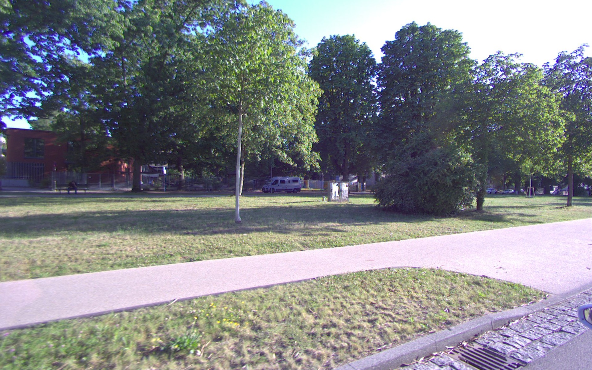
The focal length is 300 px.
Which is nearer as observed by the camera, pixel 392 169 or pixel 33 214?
pixel 33 214

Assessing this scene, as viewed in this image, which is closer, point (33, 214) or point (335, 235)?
point (335, 235)

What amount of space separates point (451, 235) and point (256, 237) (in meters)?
5.51

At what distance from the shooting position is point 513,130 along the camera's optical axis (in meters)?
13.1

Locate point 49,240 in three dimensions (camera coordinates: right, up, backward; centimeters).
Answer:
(-461, -94, -562)

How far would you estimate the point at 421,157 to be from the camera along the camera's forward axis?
12.8 m

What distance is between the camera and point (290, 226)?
808cm

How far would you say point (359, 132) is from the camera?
3322cm

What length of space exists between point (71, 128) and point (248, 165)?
2539 cm

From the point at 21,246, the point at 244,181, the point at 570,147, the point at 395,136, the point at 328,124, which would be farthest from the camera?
the point at 244,181

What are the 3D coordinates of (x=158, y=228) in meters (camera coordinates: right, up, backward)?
(-3.40, -0.95, -7.36)

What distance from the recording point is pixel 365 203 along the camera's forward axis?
16315 mm

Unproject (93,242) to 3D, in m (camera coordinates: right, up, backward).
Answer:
(-3.86, -0.99, -5.72)

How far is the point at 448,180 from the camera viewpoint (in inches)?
446

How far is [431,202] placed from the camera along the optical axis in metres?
12.5

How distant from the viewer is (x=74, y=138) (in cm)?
4404

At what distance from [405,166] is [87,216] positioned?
11.9m

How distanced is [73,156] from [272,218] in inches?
1773

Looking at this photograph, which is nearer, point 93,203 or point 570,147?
point 93,203

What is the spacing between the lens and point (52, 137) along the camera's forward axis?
46.1 meters

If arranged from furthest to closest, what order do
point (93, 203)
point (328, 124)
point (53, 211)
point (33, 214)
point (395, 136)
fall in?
1. point (328, 124)
2. point (395, 136)
3. point (93, 203)
4. point (53, 211)
5. point (33, 214)

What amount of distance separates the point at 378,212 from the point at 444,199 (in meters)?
2.64

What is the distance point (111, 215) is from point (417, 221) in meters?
9.83
